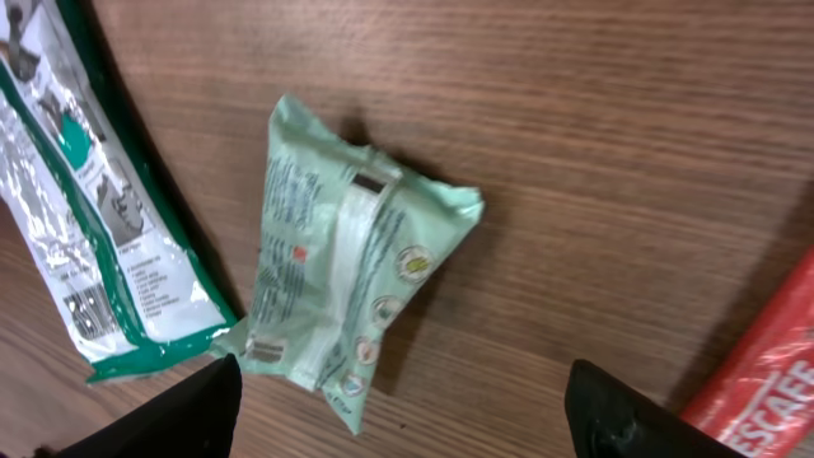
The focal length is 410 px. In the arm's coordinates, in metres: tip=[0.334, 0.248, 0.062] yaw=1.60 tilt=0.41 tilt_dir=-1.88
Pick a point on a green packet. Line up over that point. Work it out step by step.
Green packet: at (365, 223)
Where the gripper would land: (475, 266)
Error right in the image: about -0.029 m
Error up in the image: about 0.024 m
Image right, in the arm's axes = (cos(yaw), sin(yaw)) = (cos(1.60), sin(1.60)) = (-0.029, 1.000)
Image up, in the arm's axes = (-sin(yaw), cos(yaw)) = (-1.000, -0.029)
Move = error right * image right + error up * image up = -0.029 * (-0.029, 1.000) + 0.024 * (-1.000, -0.029) = (-0.023, -0.030) m
New position = tip + move = (0.334, 0.248) + (-0.023, -0.030) = (0.311, 0.218) m
Distance to move = sqrt((-0.023)^2 + (-0.030)^2) = 0.038 m
Lined up before moving (within 0.02 m)? 0.038 >= 0.02, so no
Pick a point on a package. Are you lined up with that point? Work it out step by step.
Package: at (143, 309)
Where the gripper would land: (475, 266)
Error right in the image: about -0.189 m
Error up in the image: about -0.055 m
Image right, in the arm's axes = (cos(yaw), sin(yaw)) = (cos(1.60), sin(1.60)) = (-0.029, 1.000)
Image up, in the arm's axes = (-sin(yaw), cos(yaw)) = (-1.000, -0.029)
Move = error right * image right + error up * image up = -0.189 * (-0.029, 1.000) + (-0.055) * (-1.000, -0.029) = (0.060, -0.187) m
New position = tip + move = (0.334, 0.248) + (0.060, -0.187) = (0.394, 0.061) m
Distance to move = sqrt(0.060^2 + (-0.187)^2) = 0.196 m
Lined up (within 0.02 m)? 0.196 >= 0.02, so no
